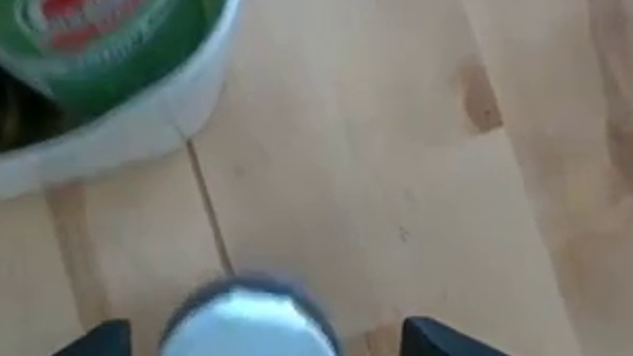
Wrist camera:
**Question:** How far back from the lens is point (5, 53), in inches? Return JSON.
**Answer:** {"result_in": 4.2}

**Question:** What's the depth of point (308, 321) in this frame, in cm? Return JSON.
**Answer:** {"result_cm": 9.7}

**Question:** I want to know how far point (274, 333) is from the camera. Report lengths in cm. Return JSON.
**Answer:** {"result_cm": 9.5}

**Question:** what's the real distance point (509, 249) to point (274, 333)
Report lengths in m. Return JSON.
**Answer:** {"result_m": 0.120}

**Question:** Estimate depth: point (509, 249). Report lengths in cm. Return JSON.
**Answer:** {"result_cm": 19.9}

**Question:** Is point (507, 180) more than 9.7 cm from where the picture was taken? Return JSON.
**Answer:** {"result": true}

